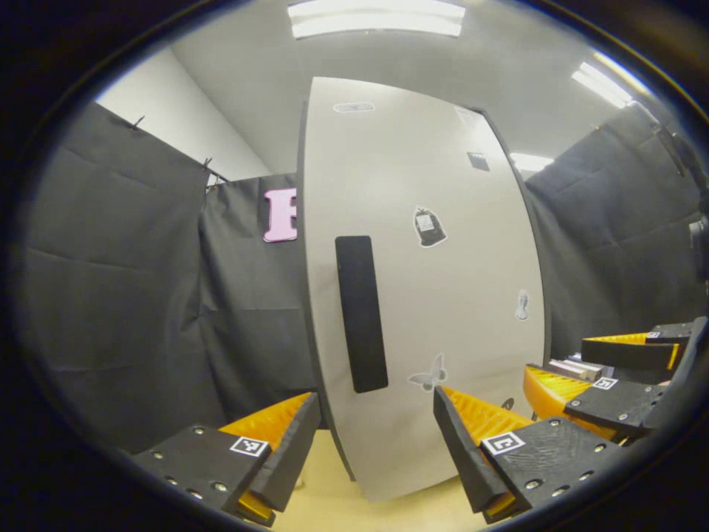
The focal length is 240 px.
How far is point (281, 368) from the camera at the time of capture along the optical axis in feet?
2.842

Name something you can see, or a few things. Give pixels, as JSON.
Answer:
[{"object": "cabinet door", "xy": [428, 295]}, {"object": "light wooden desk", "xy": [370, 510]}, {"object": "dark upright handle", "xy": [361, 313]}, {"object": "butterfly", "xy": [433, 375]}]

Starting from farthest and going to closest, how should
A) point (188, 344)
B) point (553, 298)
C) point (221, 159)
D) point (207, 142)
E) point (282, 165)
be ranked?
point (282, 165) > point (221, 159) > point (207, 142) > point (553, 298) > point (188, 344)

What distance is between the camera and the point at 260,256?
1.013 meters

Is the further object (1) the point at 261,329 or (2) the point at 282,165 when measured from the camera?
(2) the point at 282,165

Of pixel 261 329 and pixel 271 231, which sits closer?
pixel 261 329

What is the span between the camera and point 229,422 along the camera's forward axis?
0.727 m

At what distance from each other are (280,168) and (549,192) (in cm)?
283.0

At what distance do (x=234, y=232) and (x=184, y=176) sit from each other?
0.457 m

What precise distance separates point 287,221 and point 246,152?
5.217 feet

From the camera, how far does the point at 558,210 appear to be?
988 millimetres

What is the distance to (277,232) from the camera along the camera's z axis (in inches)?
42.12

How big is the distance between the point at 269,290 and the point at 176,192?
716 millimetres

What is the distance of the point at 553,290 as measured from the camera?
88.4cm

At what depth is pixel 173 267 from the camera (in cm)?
78.2

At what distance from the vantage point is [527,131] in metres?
1.640

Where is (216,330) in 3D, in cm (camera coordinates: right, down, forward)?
(-59.9, 31.0, 86.2)

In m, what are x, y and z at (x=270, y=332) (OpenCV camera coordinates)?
(-0.351, 0.312, 0.903)
